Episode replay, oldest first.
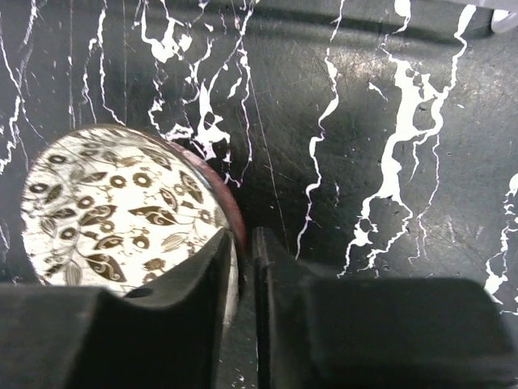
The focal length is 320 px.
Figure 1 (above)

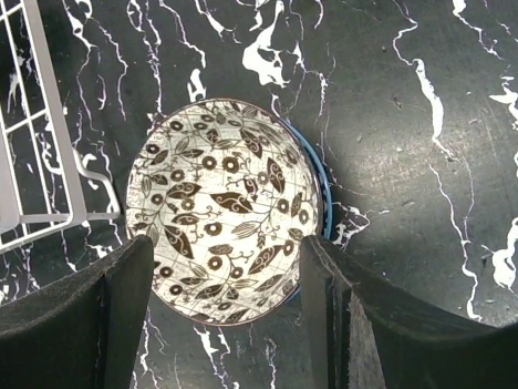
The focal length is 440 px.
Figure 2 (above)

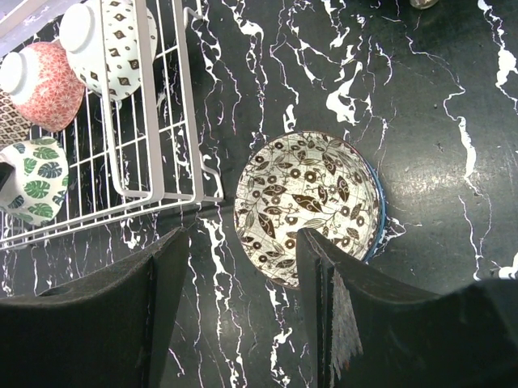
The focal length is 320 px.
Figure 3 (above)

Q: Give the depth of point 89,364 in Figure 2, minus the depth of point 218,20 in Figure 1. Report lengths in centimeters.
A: -7.3 cm
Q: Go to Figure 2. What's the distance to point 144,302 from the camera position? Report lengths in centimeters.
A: 13.5 cm
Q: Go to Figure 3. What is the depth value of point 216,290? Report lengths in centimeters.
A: 34.8 cm
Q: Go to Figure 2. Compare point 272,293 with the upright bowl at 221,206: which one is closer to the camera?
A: Point 272,293
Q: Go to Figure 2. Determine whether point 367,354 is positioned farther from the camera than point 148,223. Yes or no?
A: No
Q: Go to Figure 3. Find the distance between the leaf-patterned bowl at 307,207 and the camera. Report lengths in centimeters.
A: 27.9 cm
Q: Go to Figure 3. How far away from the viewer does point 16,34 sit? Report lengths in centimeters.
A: 56.8 cm
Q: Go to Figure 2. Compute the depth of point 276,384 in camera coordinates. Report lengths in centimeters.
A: 28.6 cm
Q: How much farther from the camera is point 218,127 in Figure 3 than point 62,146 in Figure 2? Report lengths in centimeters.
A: 7.1 cm
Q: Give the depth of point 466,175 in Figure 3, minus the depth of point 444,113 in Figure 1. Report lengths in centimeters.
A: 10.9 cm
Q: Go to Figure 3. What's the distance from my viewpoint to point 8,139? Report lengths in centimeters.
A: 44.7 cm
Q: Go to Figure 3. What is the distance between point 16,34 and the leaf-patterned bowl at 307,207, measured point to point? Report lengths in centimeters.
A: 63.6 cm
